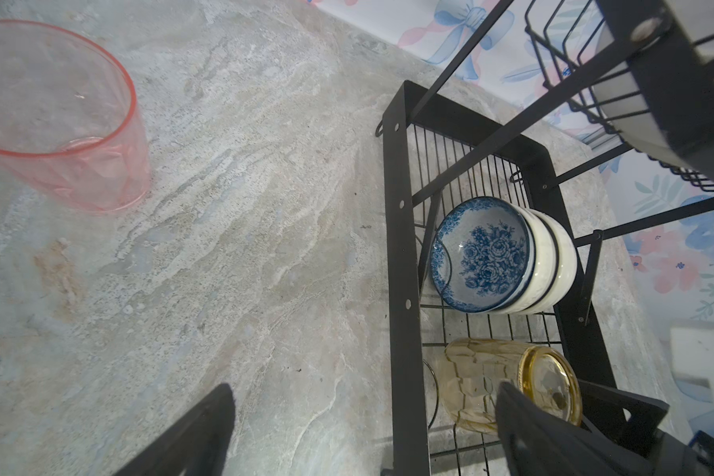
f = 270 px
Between the dish rack at pixel (462, 167) and the pink tumbler at pixel (68, 137), the closer to the fingers is the dish rack.
Looking down the gripper's axis, the fingertips are behind the blue-and-white patterned bowl at pixel (483, 237) by 22.5 cm.
The sideways correction needed to align the end effector with the blue-and-white patterned bowl at pixel (483, 237) is 14.5 cm to the right.
